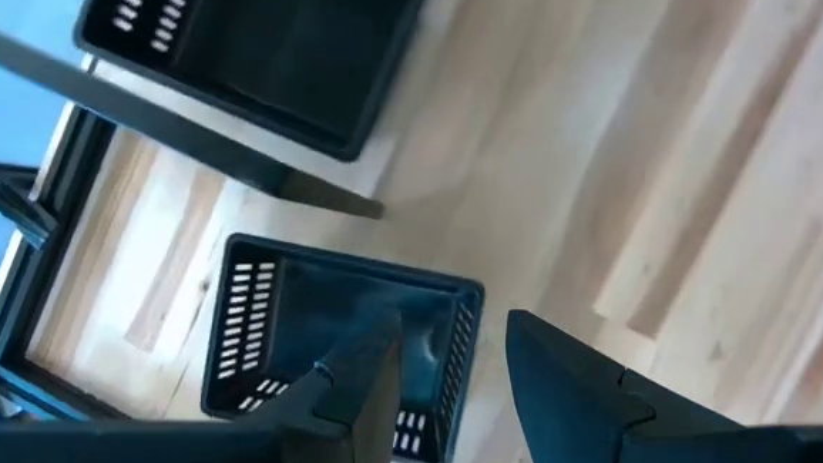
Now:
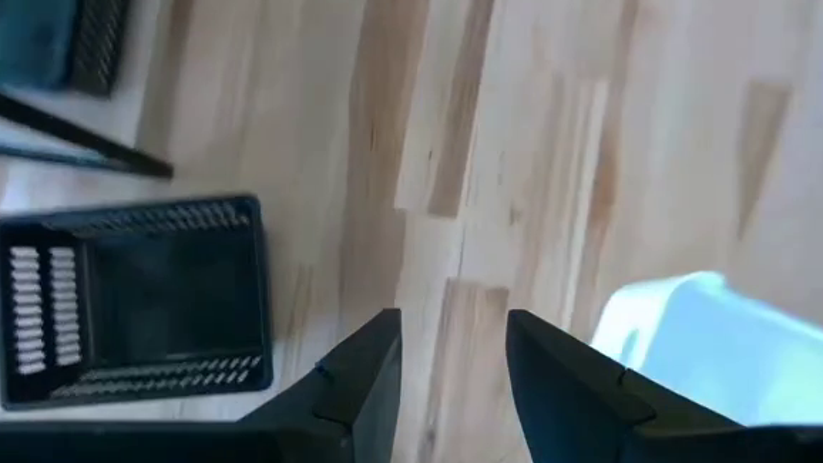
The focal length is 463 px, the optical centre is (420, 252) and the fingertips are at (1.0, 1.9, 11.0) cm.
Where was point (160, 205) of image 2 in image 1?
[379, 262]
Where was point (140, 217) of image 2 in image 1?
[356, 265]
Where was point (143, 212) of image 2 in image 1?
[360, 262]
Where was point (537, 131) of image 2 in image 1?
[772, 274]
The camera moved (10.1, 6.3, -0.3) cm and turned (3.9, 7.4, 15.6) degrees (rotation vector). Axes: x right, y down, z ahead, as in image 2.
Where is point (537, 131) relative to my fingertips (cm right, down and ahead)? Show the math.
Match in image 1: (772, 274)
Lens distortion: small
Without the rotation = (772, 274) rotated by (-3.9, -7.4, -15.6) degrees = (684, 222)
Disparity in x = 684 - 537 = 147 px
Pixels from centre = 684 - 420 = 264 px
Depth = (focal length × move right - pixels from centre × move ahead) / disparity = (463 × 10.1 - 264 × (-0.3)) / 147 = (4676.3 - (-79.2)) / 147 = 4755.5 / 147 = 32.4 cm
Right of the camera = (x - centre x) × depth / focal length = (537 - 420) × 32.4 / 463 = 8.2 cm
Down from the camera = (y - centre y) × depth / focal length = (131 - 252) × 32.4 / 463 = -8.5 cm
Offset = (right, down, depth) - fingertips = (8.2, -8.5, 32.4) - (1.0, 1.9, 11.0) = (7.2, -10.4, 21.4) cm
Would the fingertips close on that exact spot? no
